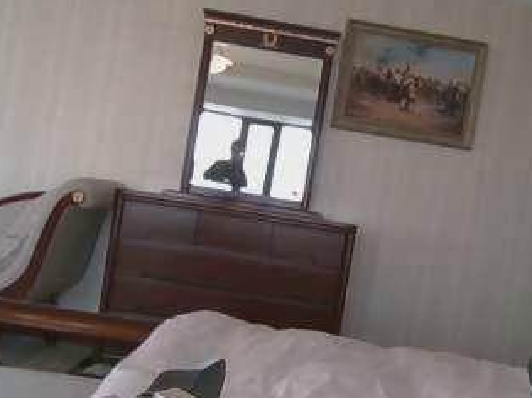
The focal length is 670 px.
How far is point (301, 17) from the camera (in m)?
3.664
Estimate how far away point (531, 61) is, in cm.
379.1
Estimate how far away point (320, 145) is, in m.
3.697
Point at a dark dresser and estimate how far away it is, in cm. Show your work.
Pixel: (188, 252)
Opposite edges: (109, 248), (347, 282)
Size in the image = √((347 − 109)² + (282 − 248)²) = 240 px
True size ≈ 113.9 cm
Distance = focal length × true size ÷ size in the image = 670 × 113.9 ÷ 240 = 318.0 cm
